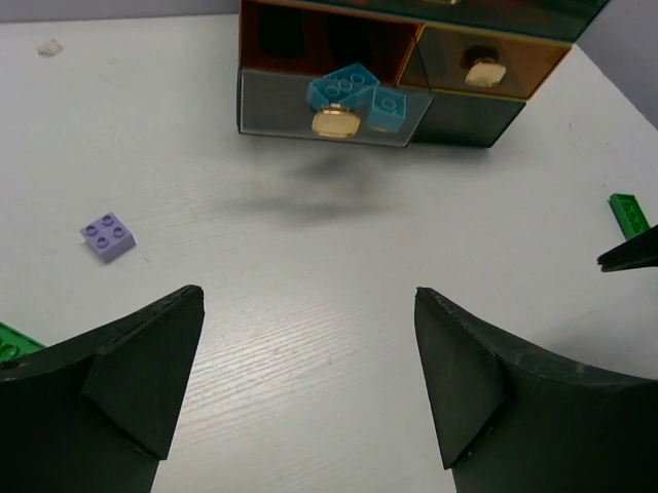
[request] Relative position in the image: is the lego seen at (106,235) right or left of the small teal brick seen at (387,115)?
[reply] left
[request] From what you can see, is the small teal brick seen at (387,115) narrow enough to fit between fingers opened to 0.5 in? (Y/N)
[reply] N
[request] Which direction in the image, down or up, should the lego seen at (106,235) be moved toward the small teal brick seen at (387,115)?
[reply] up
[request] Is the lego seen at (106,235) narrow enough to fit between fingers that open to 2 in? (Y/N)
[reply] Y
